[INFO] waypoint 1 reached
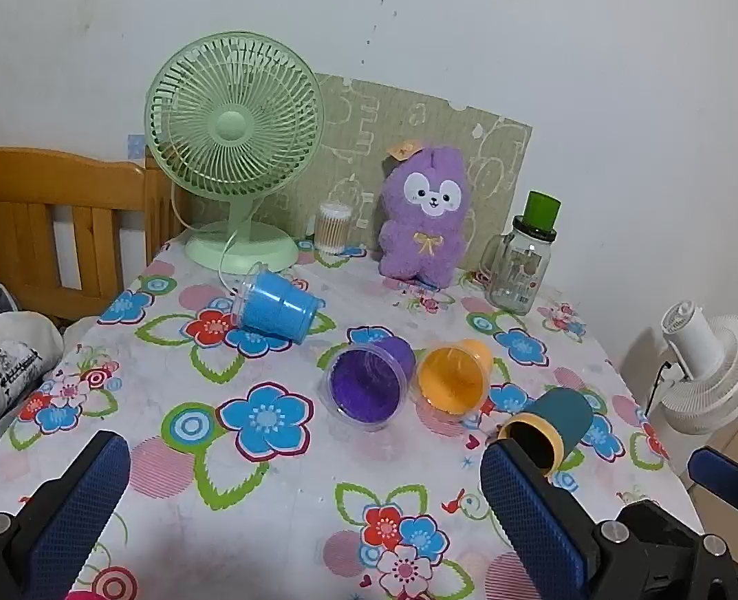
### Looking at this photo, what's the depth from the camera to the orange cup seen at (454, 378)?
I'd say 16.4 inches.

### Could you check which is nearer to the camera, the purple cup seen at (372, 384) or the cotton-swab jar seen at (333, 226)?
Looks like the purple cup.

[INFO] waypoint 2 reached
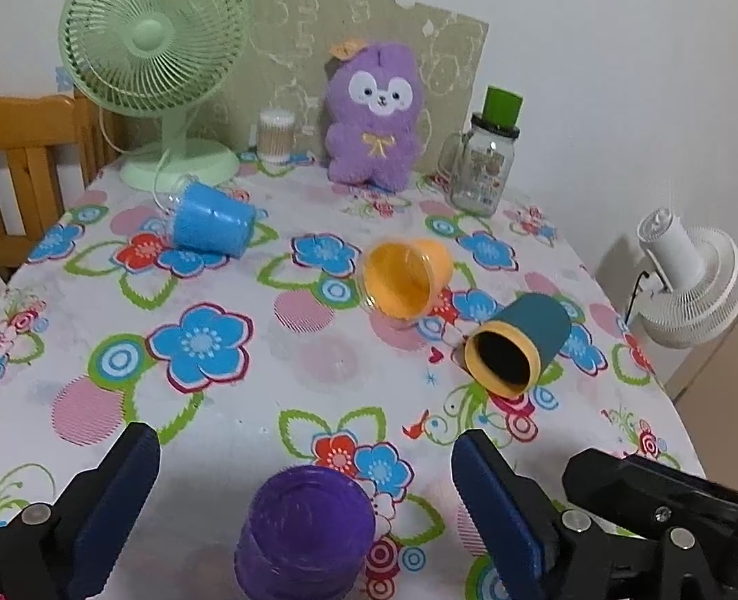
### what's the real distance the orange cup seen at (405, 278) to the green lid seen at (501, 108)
I get 12.2 inches.

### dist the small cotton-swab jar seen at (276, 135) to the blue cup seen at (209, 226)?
11.0 inches or so.

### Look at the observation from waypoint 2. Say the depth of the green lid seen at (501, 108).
The depth is 20.2 inches.

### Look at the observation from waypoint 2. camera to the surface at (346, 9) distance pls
Around 20.5 inches.

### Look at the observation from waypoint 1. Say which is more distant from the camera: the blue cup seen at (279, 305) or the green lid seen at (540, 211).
The green lid is the more distant one.

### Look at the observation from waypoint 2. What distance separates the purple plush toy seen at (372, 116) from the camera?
I'd say 21.4 inches.

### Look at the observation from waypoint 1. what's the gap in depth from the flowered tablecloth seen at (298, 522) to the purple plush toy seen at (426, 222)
13.8 inches behind.

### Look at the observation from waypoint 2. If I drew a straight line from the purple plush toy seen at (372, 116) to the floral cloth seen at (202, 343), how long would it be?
I get 15.4 inches.

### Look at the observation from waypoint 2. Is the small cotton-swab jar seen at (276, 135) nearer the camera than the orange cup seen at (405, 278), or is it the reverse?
That's the orange cup.

